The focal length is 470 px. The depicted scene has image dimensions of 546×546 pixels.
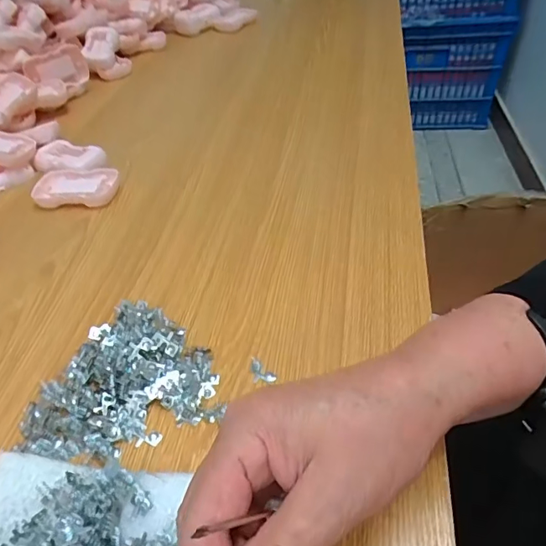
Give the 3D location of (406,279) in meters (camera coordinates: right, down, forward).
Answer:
(0.112, 0.006, 0.398)

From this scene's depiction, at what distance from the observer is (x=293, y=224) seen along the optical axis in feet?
1.494

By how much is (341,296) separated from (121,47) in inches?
27.74

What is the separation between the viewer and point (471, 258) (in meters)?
0.989

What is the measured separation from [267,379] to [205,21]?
2.765 feet

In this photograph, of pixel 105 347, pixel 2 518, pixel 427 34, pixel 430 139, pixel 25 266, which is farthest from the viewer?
pixel 430 139

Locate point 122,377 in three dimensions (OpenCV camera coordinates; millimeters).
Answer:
(-104, 72, 320)

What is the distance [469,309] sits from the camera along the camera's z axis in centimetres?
24.9

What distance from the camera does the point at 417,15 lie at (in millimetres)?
1543

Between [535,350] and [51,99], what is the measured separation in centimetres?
69.1

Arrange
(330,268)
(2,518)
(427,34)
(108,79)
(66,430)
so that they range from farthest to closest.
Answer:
1. (427,34)
2. (108,79)
3. (330,268)
4. (66,430)
5. (2,518)

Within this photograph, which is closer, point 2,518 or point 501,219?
point 2,518

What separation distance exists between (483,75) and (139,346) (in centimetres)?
183.0

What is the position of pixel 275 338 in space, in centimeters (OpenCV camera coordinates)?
(0.2, 5.0, 36.0)

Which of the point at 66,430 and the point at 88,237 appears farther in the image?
the point at 88,237

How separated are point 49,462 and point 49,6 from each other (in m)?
0.792

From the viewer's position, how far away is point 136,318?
0.368 meters

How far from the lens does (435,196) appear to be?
1782 millimetres

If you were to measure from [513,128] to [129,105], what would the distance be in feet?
5.276

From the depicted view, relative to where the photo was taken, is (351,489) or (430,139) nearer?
(351,489)

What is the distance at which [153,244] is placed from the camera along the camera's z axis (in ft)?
1.481

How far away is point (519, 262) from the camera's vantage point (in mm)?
987

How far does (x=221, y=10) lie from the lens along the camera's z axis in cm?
94.6
